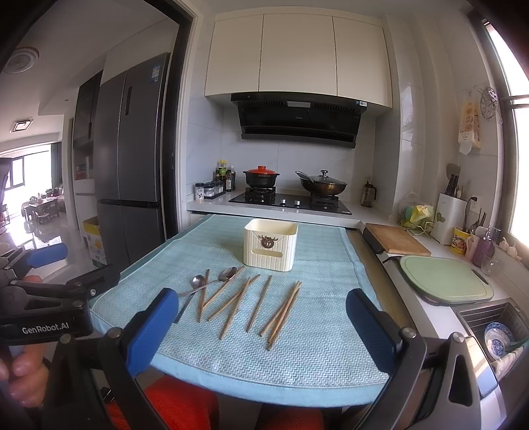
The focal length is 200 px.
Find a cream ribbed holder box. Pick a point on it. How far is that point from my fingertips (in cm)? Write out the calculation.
Where the fingertips would meet: pixel (263, 285), depth ≈ 12.9 cm
Cream ribbed holder box: pixel (268, 239), depth ≈ 61.0 cm
Ahead = object depth - fingertip depth = 61.0 - 12.9 = 48.1 cm
Right of the fingertips ≈ 2.1 cm
Down from the fingertips ≈ -0.5 cm
Total distance = √(ahead² + right² + down²) = √(48.1² + 2.1² + (-0.5)²) = 48.1 cm
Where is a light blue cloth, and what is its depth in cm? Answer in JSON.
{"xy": [318, 363], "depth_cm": 31.1}
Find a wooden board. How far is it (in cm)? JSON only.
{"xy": [393, 239], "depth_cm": 71.1}
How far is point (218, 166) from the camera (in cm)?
160.0
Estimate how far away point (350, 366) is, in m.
0.295
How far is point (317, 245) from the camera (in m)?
0.842
